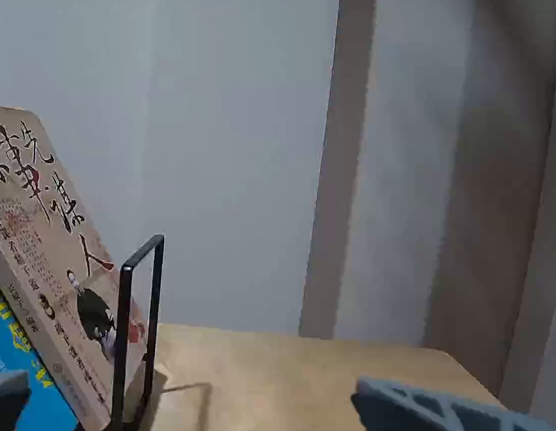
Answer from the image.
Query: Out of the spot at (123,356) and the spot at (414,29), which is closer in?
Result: the spot at (123,356)
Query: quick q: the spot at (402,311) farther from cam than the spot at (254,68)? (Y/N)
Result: Y
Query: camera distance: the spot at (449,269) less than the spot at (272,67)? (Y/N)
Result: N
